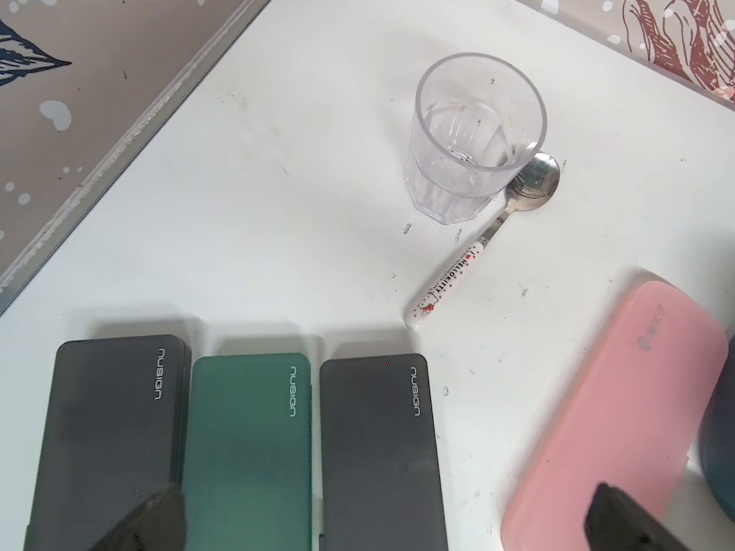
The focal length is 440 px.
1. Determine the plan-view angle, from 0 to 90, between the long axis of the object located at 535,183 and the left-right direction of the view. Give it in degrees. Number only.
42
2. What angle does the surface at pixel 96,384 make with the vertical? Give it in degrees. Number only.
88
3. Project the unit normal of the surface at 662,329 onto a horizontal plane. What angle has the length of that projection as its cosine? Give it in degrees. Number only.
88
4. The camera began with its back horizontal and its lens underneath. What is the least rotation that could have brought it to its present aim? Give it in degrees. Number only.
20
